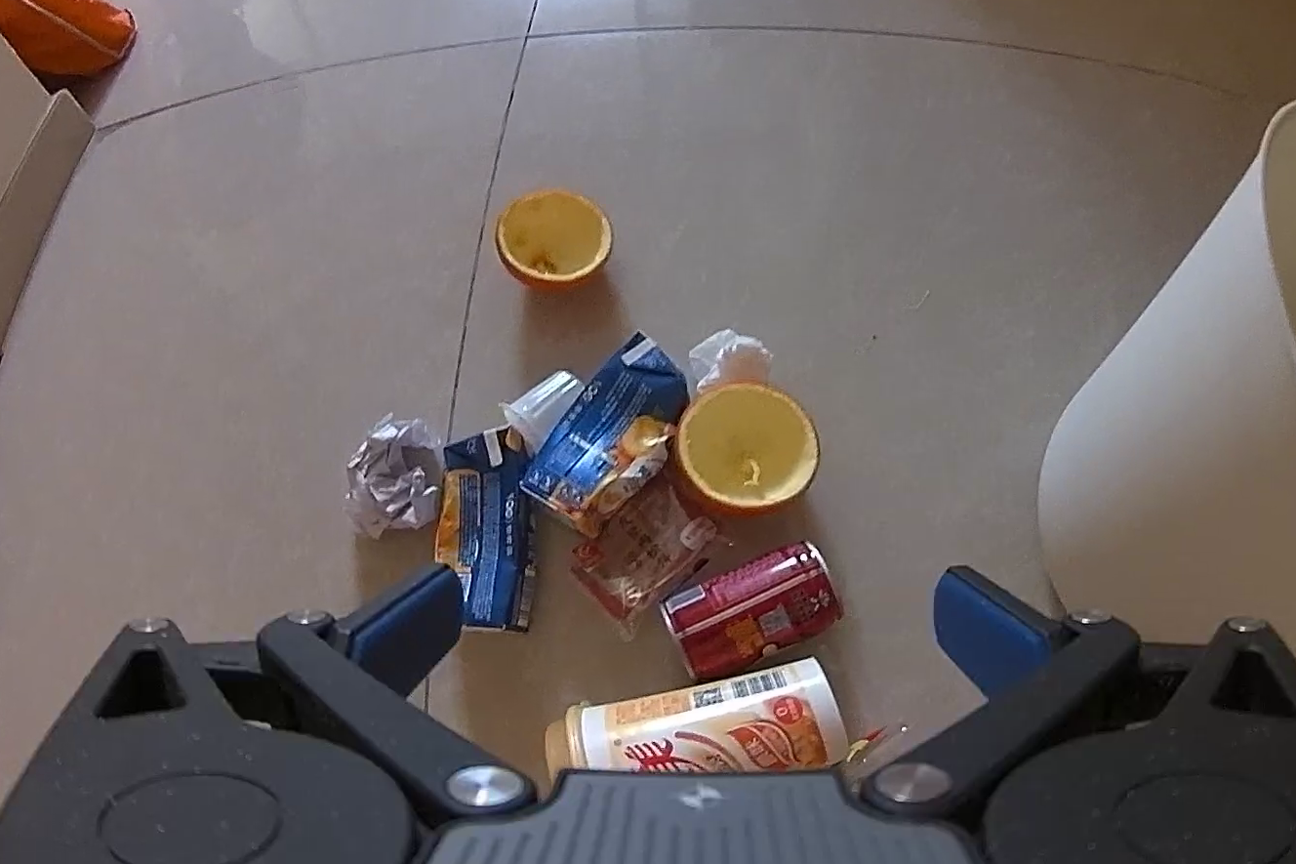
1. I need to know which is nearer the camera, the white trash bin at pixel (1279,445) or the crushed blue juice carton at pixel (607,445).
the white trash bin
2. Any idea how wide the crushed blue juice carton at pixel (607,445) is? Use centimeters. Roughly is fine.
7 cm
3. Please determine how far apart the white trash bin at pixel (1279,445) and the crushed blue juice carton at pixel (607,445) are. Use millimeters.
340 mm
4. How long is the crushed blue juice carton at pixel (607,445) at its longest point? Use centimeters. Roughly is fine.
11 cm
